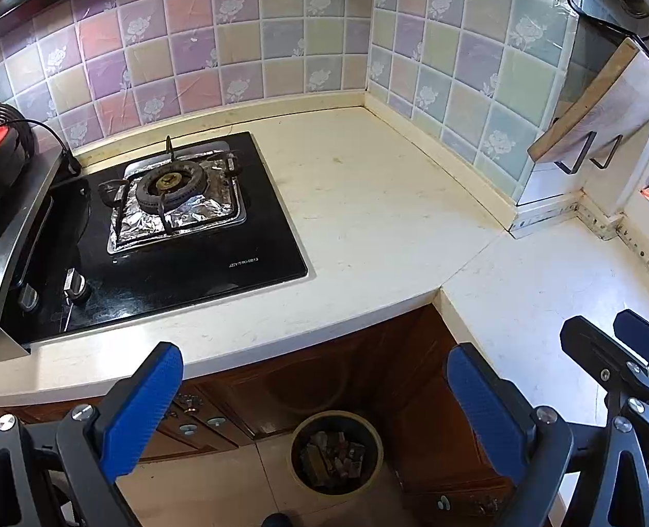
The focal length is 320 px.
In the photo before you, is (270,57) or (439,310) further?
(270,57)

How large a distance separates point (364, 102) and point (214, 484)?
1211 mm

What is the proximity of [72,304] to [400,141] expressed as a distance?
673mm

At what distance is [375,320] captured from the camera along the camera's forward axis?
38.4 centimetres

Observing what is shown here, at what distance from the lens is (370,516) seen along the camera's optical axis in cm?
74.6

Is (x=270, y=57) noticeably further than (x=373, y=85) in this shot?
No

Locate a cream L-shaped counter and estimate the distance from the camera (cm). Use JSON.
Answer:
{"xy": [365, 195], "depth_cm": 50.4}

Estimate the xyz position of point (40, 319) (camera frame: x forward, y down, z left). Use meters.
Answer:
(0.311, 0.084, 0.399)

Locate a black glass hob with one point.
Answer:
(189, 237)

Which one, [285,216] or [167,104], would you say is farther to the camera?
[167,104]

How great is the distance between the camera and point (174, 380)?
0.102 m

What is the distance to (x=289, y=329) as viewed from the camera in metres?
0.344

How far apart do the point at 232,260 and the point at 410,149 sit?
436mm

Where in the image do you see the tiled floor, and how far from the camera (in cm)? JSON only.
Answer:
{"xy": [210, 500], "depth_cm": 75.1}

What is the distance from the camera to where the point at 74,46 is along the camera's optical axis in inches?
15.00

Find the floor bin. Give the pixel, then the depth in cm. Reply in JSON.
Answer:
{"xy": [336, 453], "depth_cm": 81.7}

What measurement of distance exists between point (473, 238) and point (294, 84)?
53.4 centimetres

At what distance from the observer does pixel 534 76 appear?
0.318 m

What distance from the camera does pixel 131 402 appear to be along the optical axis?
0.073m

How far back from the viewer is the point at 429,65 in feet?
1.664

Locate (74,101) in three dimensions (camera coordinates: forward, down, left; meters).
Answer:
(0.468, -0.352, 0.546)
